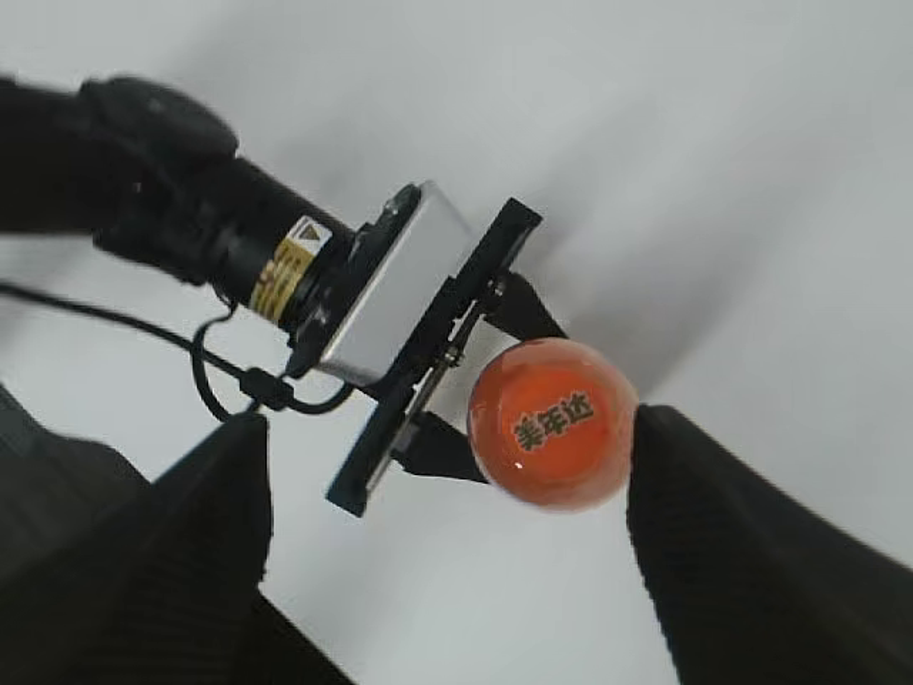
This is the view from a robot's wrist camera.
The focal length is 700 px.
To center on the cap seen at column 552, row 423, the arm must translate right.
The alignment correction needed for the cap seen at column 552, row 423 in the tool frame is 2.7 centimetres to the right and 2.7 centimetres down.
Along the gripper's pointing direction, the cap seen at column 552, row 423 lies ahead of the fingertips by 5.3 centimetres.
